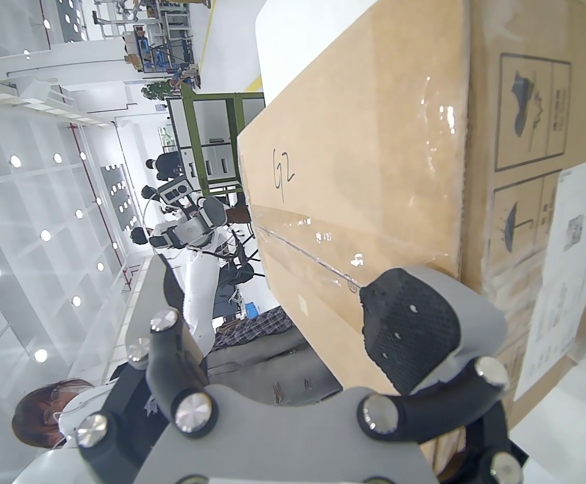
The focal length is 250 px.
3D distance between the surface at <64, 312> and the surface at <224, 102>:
6.43 m
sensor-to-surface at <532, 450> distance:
0.21 m
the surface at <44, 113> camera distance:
5.60 m
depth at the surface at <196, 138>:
1.60 m
